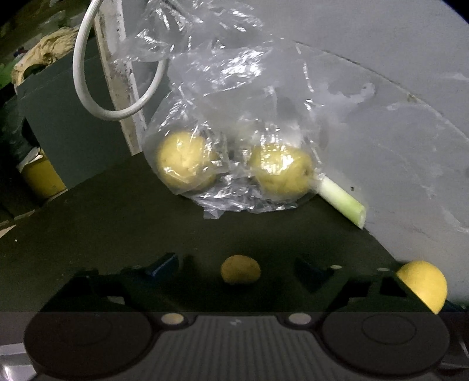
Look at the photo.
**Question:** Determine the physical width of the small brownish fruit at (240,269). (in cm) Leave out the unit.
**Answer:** 3.0

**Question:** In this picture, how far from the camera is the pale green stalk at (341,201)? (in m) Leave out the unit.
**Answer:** 0.201

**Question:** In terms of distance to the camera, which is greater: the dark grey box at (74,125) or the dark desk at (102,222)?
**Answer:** dark grey box

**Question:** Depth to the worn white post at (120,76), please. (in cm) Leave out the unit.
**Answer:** 37.5

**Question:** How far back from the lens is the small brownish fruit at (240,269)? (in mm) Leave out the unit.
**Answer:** 155

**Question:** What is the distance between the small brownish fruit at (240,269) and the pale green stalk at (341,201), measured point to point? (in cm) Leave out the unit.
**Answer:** 12.3

